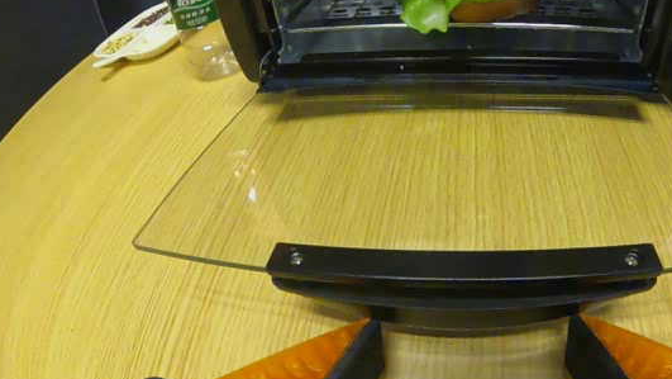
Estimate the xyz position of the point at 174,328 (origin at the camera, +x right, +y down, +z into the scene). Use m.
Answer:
(-0.089, 0.079, 0.185)

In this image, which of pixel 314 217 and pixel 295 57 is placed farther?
pixel 295 57

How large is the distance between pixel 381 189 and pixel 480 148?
60 millimetres

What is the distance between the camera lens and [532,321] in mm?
129

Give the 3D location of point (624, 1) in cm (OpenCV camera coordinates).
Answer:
(17.6, -13.9, 18.3)

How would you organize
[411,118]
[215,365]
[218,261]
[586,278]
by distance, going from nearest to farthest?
1. [586,278]
2. [215,365]
3. [218,261]
4. [411,118]

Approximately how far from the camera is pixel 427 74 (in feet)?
0.747

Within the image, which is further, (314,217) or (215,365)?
(314,217)

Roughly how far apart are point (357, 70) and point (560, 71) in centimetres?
12.4

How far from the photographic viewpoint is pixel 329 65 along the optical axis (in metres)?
0.248

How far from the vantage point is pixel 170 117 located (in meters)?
0.318

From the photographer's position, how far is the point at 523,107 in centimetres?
21.9

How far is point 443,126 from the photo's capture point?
228 millimetres

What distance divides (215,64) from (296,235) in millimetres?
210

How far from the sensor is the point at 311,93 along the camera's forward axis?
278mm

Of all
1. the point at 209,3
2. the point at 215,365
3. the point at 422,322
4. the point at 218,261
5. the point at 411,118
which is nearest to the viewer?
the point at 422,322

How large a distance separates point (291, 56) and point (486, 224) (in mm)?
177

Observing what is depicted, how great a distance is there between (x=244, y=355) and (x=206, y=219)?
92mm

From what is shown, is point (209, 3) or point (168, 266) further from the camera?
point (209, 3)

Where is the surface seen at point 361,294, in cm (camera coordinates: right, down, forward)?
(0.7, 4.0, 13.4)

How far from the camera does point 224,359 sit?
0.552 ft

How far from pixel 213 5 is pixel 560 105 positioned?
27.4cm

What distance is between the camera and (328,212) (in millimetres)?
208
